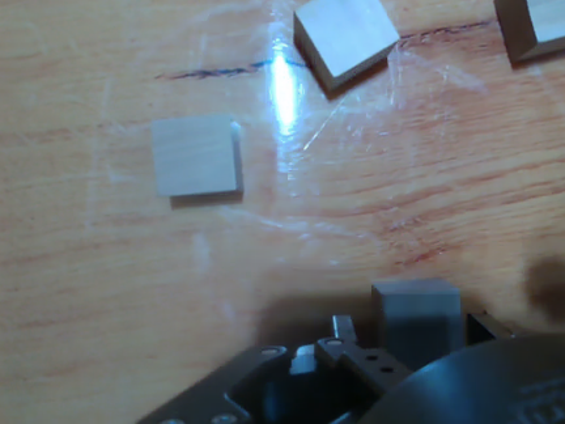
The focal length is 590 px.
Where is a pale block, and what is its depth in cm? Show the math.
Position in the image: (194, 140)
Endpoints: (153, 158), (238, 152)
Size in the image = √((238 − 153)² + (158 − 152)²) = 85 px
Physical size ≈ 3.2 cm
Depth = focal length × physical size / size in the image = 590 × 3.2 / 85 = 22.2 cm
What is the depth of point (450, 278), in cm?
25.3
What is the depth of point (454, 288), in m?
0.216
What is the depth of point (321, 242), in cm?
25.2
